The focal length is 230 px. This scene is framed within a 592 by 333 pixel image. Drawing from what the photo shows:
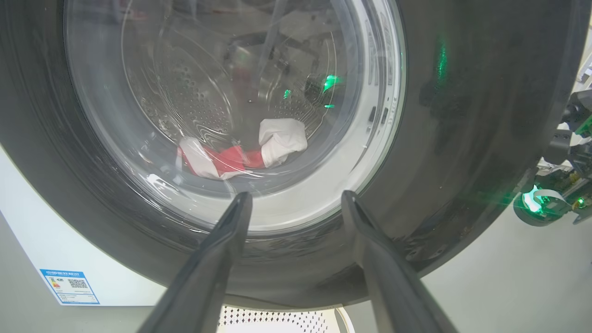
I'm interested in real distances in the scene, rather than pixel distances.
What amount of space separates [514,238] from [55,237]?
5.176 ft

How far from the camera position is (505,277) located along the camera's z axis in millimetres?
797

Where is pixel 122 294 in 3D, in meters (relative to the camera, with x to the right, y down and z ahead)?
(-0.335, 0.221, 0.418)

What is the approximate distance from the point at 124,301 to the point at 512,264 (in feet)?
4.225

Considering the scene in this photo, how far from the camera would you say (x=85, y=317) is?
1.410 ft

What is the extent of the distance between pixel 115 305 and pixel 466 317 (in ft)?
2.907

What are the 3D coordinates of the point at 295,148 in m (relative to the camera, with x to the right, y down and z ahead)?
(-0.002, -0.052, 0.381)

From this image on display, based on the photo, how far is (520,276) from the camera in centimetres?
81.5

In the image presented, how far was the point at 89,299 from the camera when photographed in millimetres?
412

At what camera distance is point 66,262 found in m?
0.353

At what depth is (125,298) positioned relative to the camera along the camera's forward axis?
16.69 inches

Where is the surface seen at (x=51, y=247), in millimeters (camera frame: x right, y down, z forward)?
(-384, 105, 331)

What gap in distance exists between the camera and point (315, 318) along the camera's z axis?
0.454 meters

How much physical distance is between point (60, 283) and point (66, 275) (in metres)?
0.030

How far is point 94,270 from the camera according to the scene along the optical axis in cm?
37.2

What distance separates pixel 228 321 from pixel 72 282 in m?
0.294

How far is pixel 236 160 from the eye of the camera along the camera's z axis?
1.238ft

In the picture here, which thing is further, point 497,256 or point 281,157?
point 497,256

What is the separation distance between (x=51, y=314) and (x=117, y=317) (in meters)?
0.130
